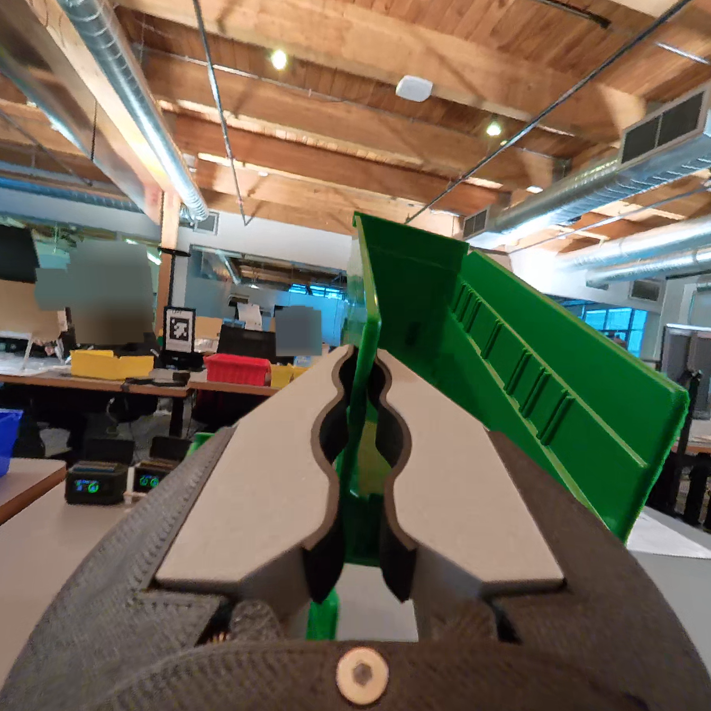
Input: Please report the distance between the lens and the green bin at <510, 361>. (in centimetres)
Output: 23.1 cm
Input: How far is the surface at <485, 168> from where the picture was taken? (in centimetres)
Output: 496.3 cm
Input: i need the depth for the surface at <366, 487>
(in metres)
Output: 0.181 m
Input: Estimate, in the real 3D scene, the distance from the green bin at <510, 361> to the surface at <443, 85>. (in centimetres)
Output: 392.2 cm
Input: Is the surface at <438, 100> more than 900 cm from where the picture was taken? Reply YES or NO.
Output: NO
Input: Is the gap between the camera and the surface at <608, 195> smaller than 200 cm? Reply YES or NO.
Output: NO
